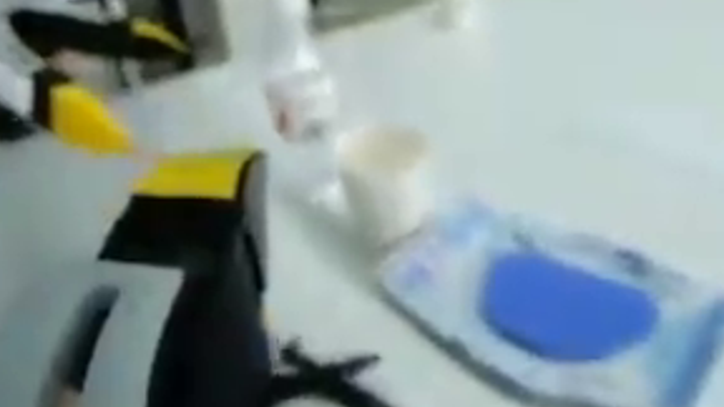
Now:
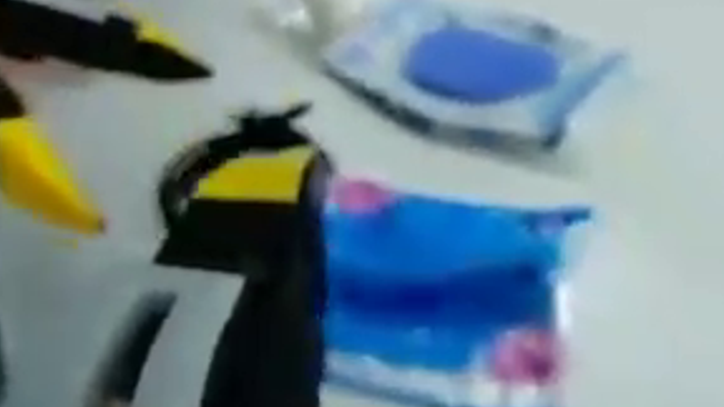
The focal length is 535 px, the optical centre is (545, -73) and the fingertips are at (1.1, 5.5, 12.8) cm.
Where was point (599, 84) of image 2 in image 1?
[719, 346]
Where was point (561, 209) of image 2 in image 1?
out of view
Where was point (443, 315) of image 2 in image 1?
out of view
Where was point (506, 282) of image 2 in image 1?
out of view
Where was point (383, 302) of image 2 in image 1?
out of view
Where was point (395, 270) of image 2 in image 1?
out of view
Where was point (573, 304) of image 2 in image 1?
out of view
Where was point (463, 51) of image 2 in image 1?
[547, 290]
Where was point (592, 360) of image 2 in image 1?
out of view
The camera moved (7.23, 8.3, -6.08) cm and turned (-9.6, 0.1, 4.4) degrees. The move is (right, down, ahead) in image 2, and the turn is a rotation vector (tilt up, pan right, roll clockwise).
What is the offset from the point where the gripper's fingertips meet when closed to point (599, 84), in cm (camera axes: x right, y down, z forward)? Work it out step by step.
Same point in image 1: (719, 346)
Lens distortion: too large to triangulate
Depth ≈ 28.7 cm
Right of the camera ≈ 3.0 cm
Down from the camera ≈ 8.7 cm
Offset = (right, down, depth) - fingertips = (3.0, 8.7, 28.7) - (1.1, 5.5, 12.8) = (1.9, 3.2, 15.9) cm
Between the fingers? no
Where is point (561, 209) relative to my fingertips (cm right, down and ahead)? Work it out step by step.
Same point in image 1: out of view, so can't triangulate
Depth ≈ 21.5 cm
Right of the camera ≈ 0.7 cm
Down from the camera ≈ 12.7 cm
Offset = (right, down, depth) - fingertips = (0.7, 12.7, 21.5) - (1.1, 5.5, 12.8) = (-0.4, 7.2, 8.7) cm
Between the fingers? no
